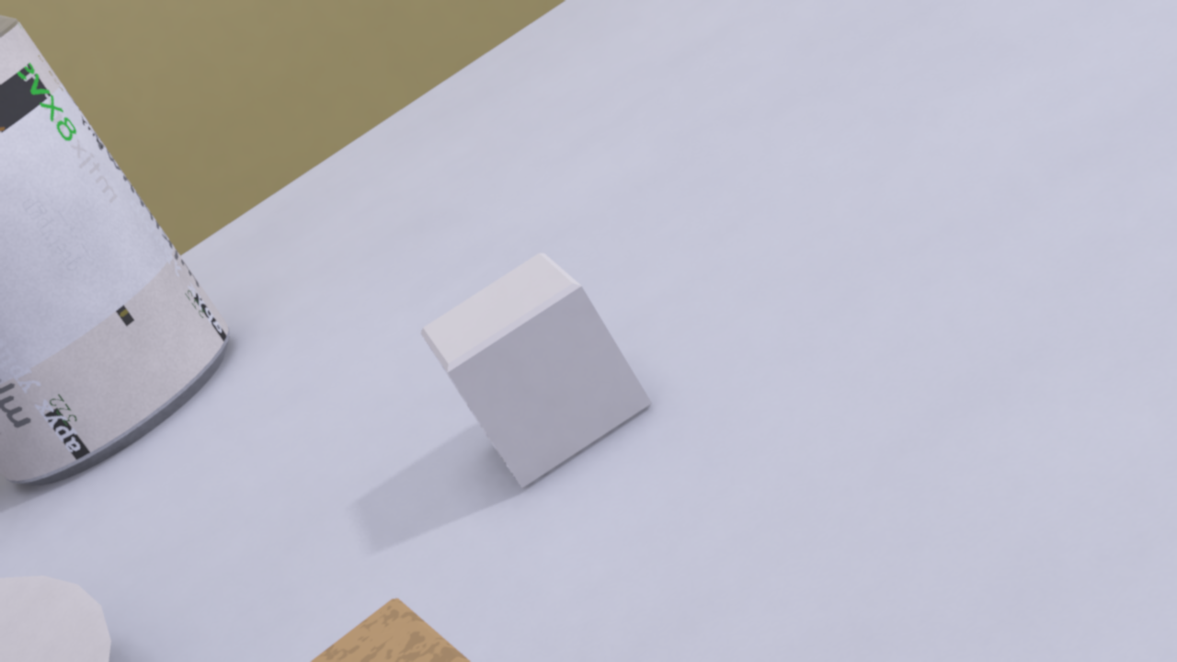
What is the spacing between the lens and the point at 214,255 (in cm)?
62.5

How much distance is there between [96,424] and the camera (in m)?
0.47

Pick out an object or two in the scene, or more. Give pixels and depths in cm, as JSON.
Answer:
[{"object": "cube", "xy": [536, 368], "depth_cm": 32.2}]

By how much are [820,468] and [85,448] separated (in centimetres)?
25.9

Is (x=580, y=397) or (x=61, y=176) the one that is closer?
(x=580, y=397)

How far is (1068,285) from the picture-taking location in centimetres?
28.8

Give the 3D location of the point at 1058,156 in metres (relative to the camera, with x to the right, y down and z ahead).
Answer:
(0.086, -0.032, 0.332)

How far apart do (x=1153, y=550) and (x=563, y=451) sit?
0.13 metres

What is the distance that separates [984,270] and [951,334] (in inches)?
0.75

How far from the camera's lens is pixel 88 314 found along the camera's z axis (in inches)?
18.43

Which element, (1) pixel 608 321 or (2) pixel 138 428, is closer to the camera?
(1) pixel 608 321

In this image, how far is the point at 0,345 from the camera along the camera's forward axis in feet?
1.52

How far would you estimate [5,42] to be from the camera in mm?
463

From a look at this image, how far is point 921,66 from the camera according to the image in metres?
0.41

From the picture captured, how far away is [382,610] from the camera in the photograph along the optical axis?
227 mm

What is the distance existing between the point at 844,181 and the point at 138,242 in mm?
203

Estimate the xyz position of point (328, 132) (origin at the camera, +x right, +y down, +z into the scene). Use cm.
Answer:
(-12.4, -9.5, 86.5)
